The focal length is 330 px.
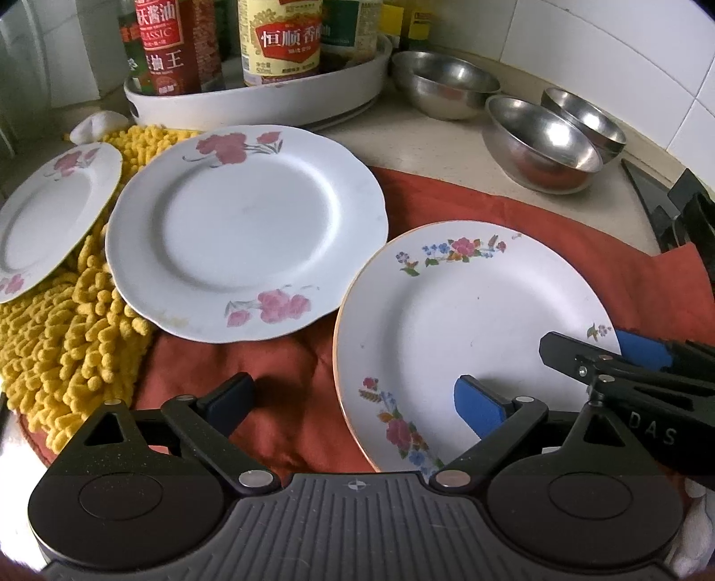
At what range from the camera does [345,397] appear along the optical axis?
0.137m

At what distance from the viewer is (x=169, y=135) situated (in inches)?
8.64

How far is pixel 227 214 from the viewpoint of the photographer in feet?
0.622

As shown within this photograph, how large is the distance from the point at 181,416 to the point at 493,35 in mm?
518

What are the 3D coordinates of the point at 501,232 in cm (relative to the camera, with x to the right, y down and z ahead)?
(9.1, -4.3, 19.5)

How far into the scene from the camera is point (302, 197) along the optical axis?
20.5 centimetres

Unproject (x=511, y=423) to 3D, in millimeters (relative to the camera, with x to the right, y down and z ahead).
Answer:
(42, 34, 80)

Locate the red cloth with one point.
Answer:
[536, 233]

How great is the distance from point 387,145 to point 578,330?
20.6 centimetres

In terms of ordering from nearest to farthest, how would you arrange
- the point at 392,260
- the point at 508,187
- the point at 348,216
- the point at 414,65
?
the point at 392,260
the point at 348,216
the point at 508,187
the point at 414,65

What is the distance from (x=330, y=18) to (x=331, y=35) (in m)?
0.017

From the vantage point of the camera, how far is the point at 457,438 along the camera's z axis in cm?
14.0

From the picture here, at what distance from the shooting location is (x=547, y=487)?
50mm

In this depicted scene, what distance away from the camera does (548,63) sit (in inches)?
12.69

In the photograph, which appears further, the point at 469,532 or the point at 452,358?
the point at 452,358

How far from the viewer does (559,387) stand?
0.155 m

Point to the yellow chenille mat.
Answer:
[67,349]

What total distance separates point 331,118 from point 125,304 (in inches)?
8.77

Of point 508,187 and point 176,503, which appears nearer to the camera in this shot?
point 176,503
